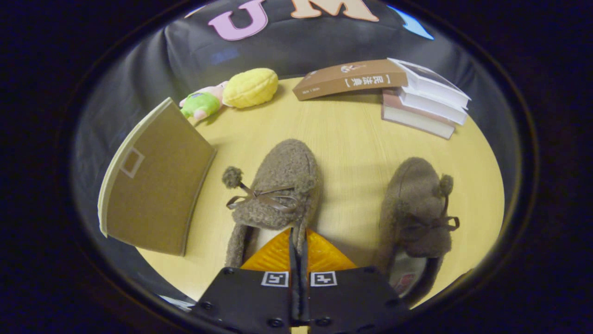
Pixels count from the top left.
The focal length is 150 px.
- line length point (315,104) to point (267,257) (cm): 35.4
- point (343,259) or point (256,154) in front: point (343,259)
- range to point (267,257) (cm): 9.2
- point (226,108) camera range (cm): 41.9
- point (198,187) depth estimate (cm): 25.5
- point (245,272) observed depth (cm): 6.6
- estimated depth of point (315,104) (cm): 32.7
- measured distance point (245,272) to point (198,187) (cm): 25.8
